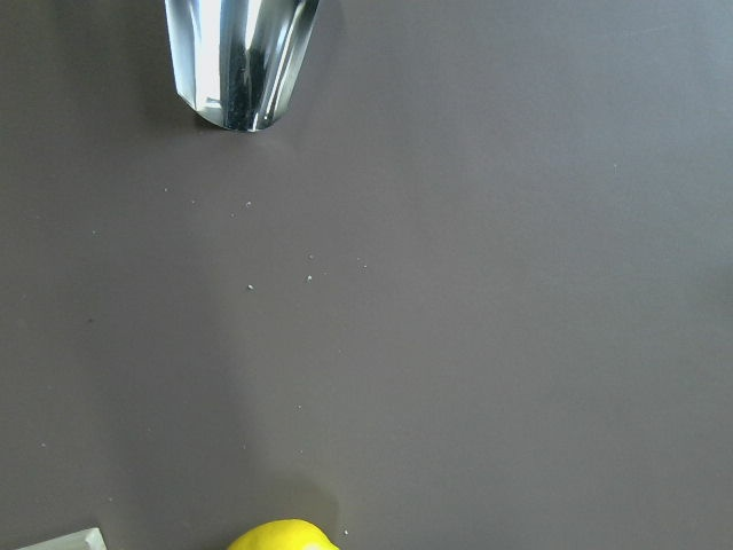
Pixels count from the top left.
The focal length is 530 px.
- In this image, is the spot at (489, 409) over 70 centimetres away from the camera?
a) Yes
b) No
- b
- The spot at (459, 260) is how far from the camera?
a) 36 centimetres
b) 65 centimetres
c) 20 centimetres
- a
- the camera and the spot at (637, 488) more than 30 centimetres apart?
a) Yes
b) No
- a
